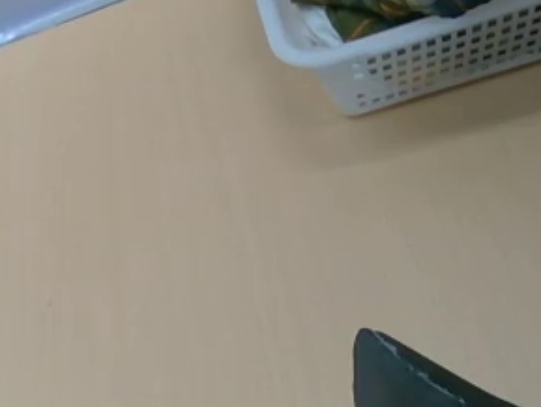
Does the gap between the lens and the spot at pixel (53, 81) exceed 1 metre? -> Nope
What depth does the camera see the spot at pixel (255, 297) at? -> Roughly 53.8 centimetres.
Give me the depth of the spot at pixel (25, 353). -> 55.3 centimetres, roughly.
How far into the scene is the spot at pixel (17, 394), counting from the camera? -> Somewhere near 53.2 centimetres.
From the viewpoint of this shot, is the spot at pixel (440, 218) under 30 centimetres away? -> Nope
